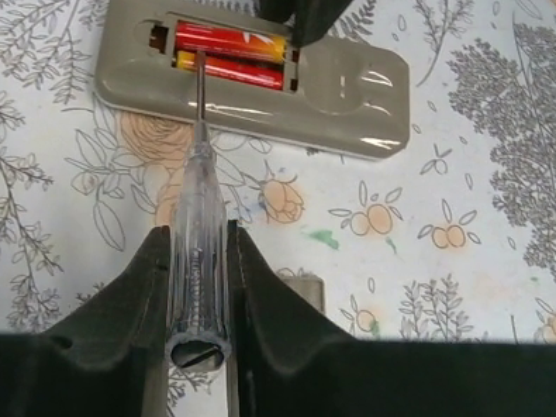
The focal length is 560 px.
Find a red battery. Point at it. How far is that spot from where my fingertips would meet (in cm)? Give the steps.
Where the fingertips would meet: at (200, 241), depth ~ 14.9 cm
Red battery: at (241, 44), depth ~ 21.6 cm
Ahead = object depth - fingertip depth = 21.6 - 14.9 = 6.7 cm
Right of the fingertips ~ 1.5 cm
Down from the fingertips ~ -6.8 cm
Distance = sqrt(ahead**2 + right**2 + down**2) = sqrt(6.7**2 + 1.5**2 + (-6.8)**2) = 9.7 cm
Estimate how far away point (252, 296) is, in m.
0.10
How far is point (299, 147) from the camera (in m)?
0.23
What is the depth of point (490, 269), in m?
0.24
